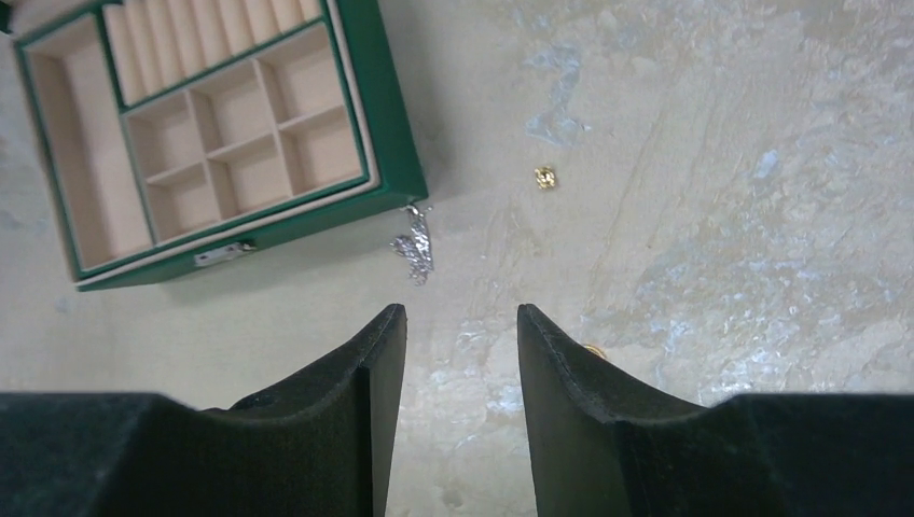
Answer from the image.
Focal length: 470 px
forward end effector travel left to the tiny gold stud at (543,171) - 13 cm
TCP advance needed to reach the green jewelry box at (226,145) - 15 cm
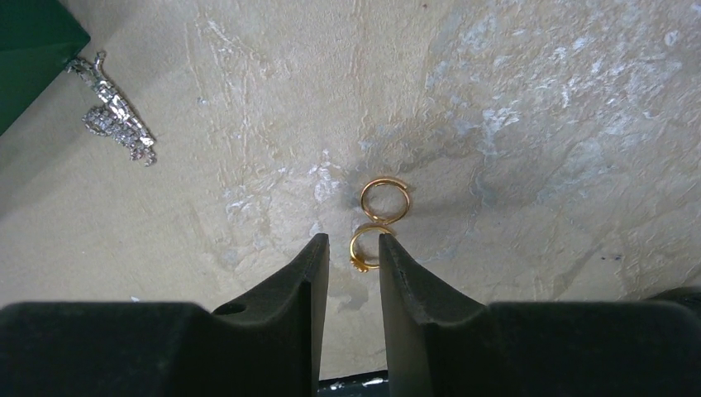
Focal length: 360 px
forward end effector travel left to the green box at (45,37) - 5 cm
